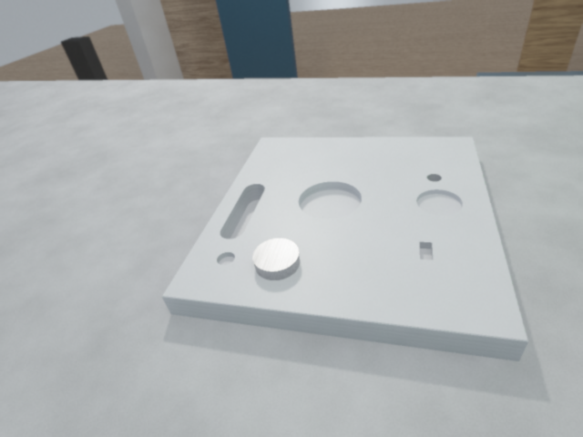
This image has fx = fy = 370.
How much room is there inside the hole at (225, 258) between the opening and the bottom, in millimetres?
4

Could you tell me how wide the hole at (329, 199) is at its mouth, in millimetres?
49

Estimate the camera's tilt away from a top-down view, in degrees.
52

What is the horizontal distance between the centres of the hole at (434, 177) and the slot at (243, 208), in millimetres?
152

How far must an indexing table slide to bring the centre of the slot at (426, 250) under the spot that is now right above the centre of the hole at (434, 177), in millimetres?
85

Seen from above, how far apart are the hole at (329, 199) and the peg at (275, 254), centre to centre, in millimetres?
76

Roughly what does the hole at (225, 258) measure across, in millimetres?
13

